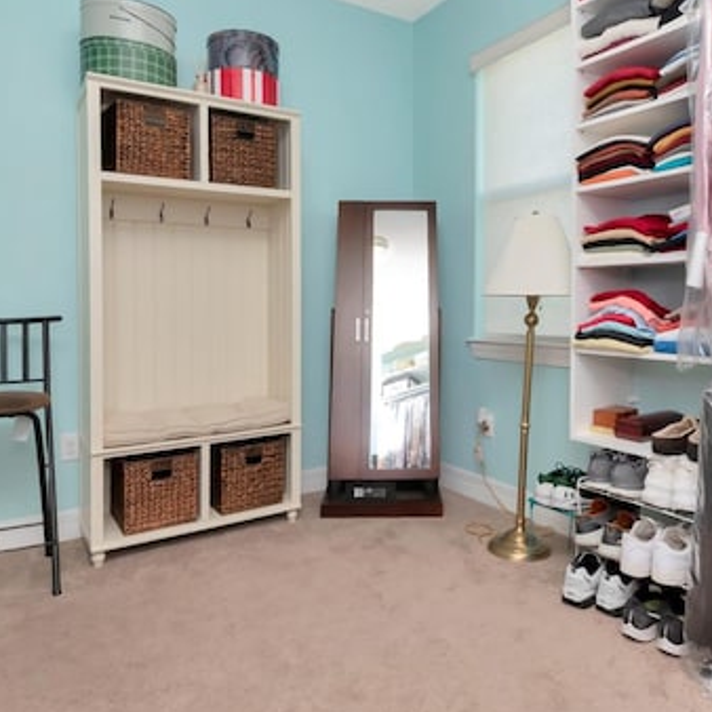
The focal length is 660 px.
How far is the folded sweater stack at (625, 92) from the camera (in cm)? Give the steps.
Opposite edges: (582, 100), (660, 76)
True size ≈ 25.1 cm
Size in pixels = √((660 − 582)² + (100 − 76)²) = 82 px
Depth = focal length × true size / size in pixels = 660 × 25.1 / 82 = 202.0 cm
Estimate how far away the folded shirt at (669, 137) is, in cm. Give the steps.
Opposite edges: (650, 149), (693, 130)
True size ≈ 13.6 cm
Size in pixels = √((693 − 650)² + (149 − 130)²) = 47 px
Depth = focal length × true size / size in pixels = 660 × 13.6 / 47 = 191.0 cm
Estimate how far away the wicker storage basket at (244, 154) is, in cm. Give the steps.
Opposite edges: (244, 114), (244, 186)
True size ≈ 28.2 cm
Size in pixels = 186 − 114 = 72 px
Depth = focal length × true size / size in pixels = 660 × 28.2 / 72 = 258.5 cm
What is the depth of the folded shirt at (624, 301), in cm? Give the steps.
Opposite edges: (588, 304), (671, 310)
True size ≈ 26.3 cm
Size in pixels = √((671 − 588)² + (310 − 304)²) = 83 px
Depth = focal length × true size / size in pixels = 660 × 26.3 / 83 = 209.1 cm
